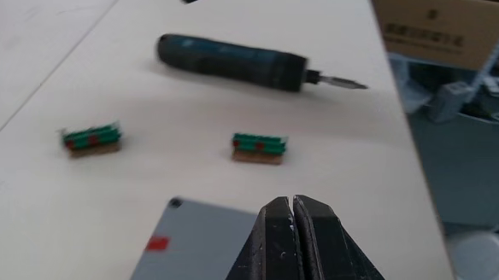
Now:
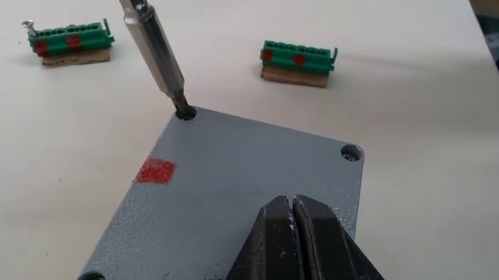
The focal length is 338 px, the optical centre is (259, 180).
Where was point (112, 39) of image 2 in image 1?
[119, 135]
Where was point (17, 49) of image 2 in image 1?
[52, 145]
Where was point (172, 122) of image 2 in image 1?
[166, 210]
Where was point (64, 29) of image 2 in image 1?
[86, 131]
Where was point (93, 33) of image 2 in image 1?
[106, 133]
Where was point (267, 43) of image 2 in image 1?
[235, 135]
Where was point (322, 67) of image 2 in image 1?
[277, 150]
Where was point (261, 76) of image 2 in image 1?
[232, 158]
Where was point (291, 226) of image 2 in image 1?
on the gripper
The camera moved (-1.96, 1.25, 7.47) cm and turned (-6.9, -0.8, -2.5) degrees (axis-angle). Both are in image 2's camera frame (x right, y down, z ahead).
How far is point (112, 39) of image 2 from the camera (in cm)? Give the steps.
Same point in image 1: (119, 135)
Lens distortion: small
With the camera's turn undone = (119, 135) rotated by (6.9, 0.8, 2.5) degrees = (124, 87)
Parallax in y = 87 − 39 = 48 px
Pixels from centre = 87 − 180 = -93 px
Depth = (focal length × move down − pixels from centre × move ahead) ÷ parallax = (338 × 1.25 − (-93) × 7.47) ÷ 48 = (422.5 − (-694.71)) ÷ 48 = 1117.21 ÷ 48 = 23.3 cm
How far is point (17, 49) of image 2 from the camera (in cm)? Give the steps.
Same point in image 1: (52, 145)
Lens distortion: small
With the camera's turn undone = (52, 145) rotated by (6.9, 0.8, 2.5) degrees = (57, 95)
Parallax in y = 95 − 49 = 46 px
Pixels from centre = 95 − 180 = -85 px
Depth = (focal length × move down − pixels from centre × move ahead) ÷ parallax = (338 × 1.25 − (-85) × 7.47) ÷ 46 = (422.5 − (-634.95)) ÷ 46 = 1057.45 ÷ 46 = 23.0 cm
